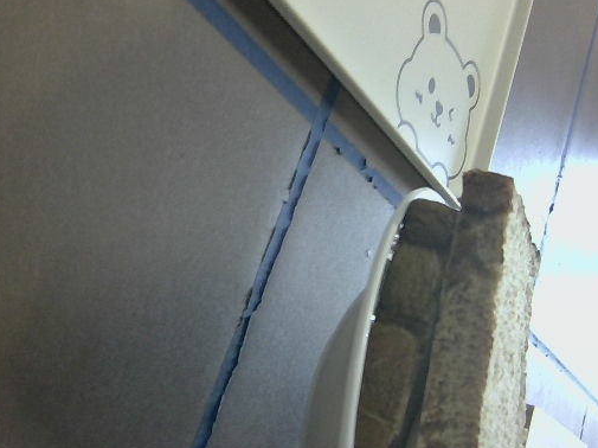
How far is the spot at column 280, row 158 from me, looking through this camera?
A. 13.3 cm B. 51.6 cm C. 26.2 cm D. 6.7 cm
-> C
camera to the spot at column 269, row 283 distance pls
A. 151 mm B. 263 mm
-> B
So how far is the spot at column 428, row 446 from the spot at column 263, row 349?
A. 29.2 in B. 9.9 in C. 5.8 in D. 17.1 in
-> C
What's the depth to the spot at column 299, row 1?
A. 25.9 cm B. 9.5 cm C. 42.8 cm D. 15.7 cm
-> A
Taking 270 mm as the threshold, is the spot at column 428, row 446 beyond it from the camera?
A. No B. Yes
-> A
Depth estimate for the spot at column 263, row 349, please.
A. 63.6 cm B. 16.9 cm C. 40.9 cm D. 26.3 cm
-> D
